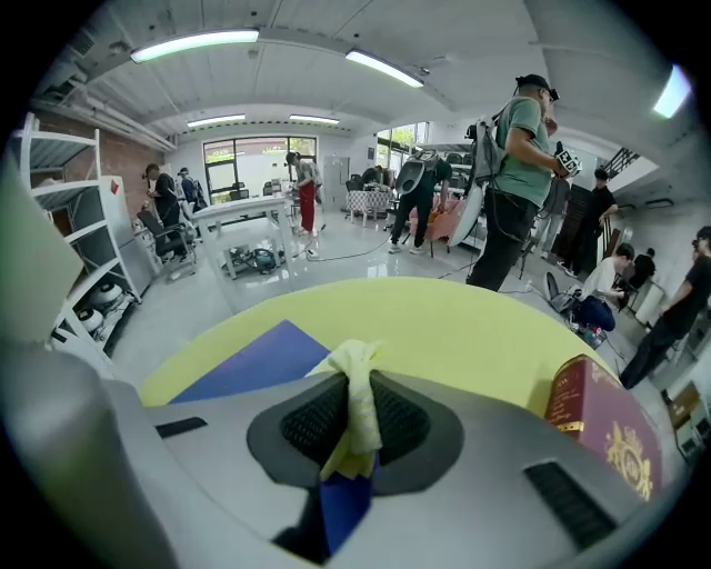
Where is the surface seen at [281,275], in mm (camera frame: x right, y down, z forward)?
(-853, -145, 1763)

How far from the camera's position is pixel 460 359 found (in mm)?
138

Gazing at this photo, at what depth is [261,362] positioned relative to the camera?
0.123 m

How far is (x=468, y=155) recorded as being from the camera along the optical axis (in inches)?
85.58

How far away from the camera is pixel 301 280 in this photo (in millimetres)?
1713

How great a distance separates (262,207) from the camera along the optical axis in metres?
0.928

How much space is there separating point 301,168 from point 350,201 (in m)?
1.448

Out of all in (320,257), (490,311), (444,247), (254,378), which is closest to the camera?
(254,378)

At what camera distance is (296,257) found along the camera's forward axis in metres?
2.206

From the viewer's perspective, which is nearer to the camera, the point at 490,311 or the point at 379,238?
the point at 490,311

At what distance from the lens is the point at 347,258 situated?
2.210 metres

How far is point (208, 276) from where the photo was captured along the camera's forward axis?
1.732m

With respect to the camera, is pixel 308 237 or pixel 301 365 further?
pixel 308 237

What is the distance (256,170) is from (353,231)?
4.189 metres

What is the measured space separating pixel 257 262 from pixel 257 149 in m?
4.949

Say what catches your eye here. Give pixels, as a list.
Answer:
- cloth [352,383]

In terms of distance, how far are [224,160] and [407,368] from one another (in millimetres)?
6604

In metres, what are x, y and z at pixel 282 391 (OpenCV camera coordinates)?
(-0.040, 0.055, 0.076)
